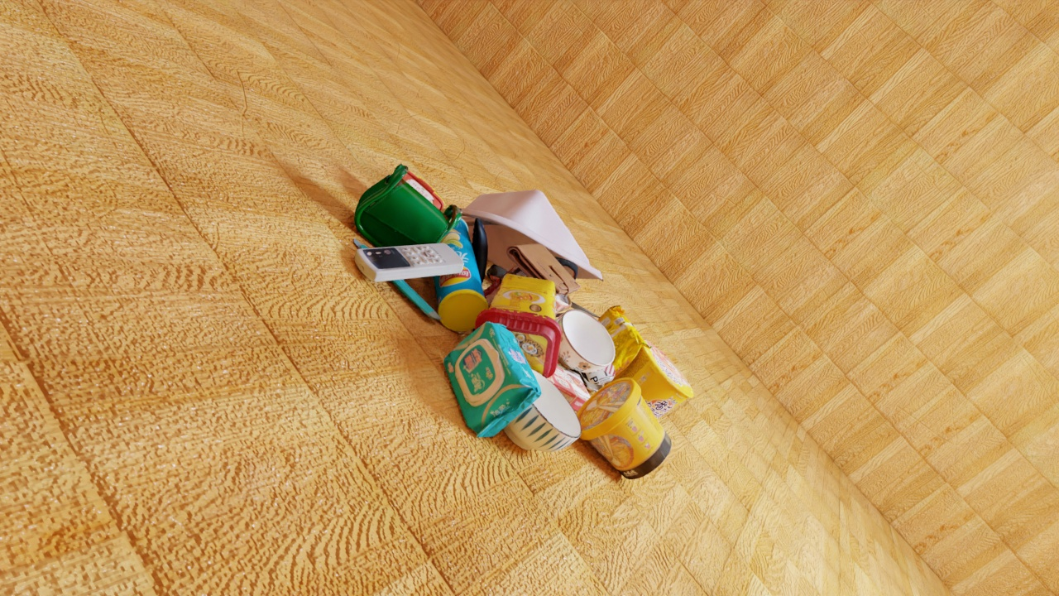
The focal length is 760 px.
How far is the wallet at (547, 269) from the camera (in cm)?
118.6
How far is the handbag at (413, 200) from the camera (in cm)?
109.8
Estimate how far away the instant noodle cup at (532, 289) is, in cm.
123.6
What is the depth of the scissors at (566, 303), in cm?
135.6
